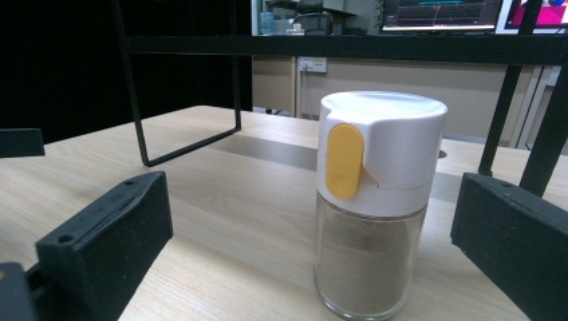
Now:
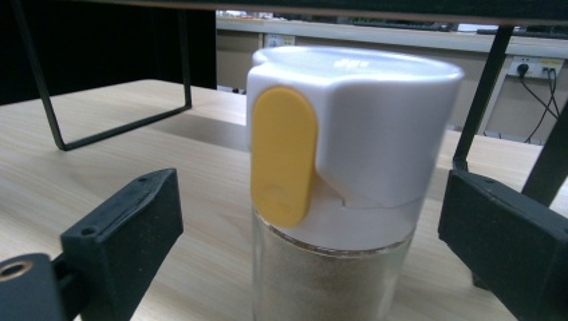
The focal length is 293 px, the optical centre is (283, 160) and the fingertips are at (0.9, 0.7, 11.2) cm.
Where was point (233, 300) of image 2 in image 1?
[296, 272]
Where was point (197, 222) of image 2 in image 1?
[262, 220]
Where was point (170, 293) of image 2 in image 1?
[249, 267]
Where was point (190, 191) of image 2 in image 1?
[253, 197]
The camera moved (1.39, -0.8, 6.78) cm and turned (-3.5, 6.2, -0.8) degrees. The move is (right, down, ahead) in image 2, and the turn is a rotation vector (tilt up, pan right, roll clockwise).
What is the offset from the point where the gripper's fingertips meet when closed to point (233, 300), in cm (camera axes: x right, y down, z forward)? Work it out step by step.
Match in image 1: (296, 272)
Lens distortion: small
With the camera's turn undone = (296, 272) rotated by (3.5, -6.2, 0.8) degrees = (263, 252)
Parallax in y = 252 - 300 = -48 px
Pixels from centre = 252 - 160 = 92 px
Depth = (focal length * move down - pixels from centre * move ahead) / parallax = (293 * (-0.8) - 92 * 6.78) / (-48) = (-234.4 - 623.76) / (-48) = -858.16 / (-48) = 17.9 cm
Right of the camera = (x - centre x) * depth / focal length = (233 - 283) * 17.9 / 293 = -3.1 cm
Down from the camera = (y - centre y) * depth / focal length = (300 - 160) * 17.9 / 293 = 8.6 cm
From the fingertips = (right, down, depth) - fingertips = (-3.1, 8.6, 17.9) - (0.9, 0.7, 11.2) = (-4.0, 7.9, 6.7) cm
Between the fingers? no
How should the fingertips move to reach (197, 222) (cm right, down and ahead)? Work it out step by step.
Match in image 1: (262, 220)
Lens distortion: small
With the camera's turn undone = (262, 220) rotated by (3.5, -6.2, 0.8) degrees = (229, 202)
Parallax in x = 229 - 197 = 32 px
Pixels from centre = 229 - 283 = -54 px
Depth = (focal length * move right - pixels from centre * move ahead) / parallax = (293 * 1.39 - (-54) * 6.78) / 32 = (407.27 - (-366.12)) / 32 = 773.39 / 32 = 24.2 cm
Right of the camera = (x - centre x) * depth / focal length = (197 - 283) * 24.2 / 293 = -7.1 cm
Down from the camera = (y - centre y) * depth / focal length = (222 - 160) * 24.2 / 293 = 5.1 cm
From the fingertips = (right, down, depth) - fingertips = (-7.1, 5.1, 24.2) - (0.9, 0.7, 11.2) = (-8.0, 4.4, 13.0) cm
Between the fingers? no
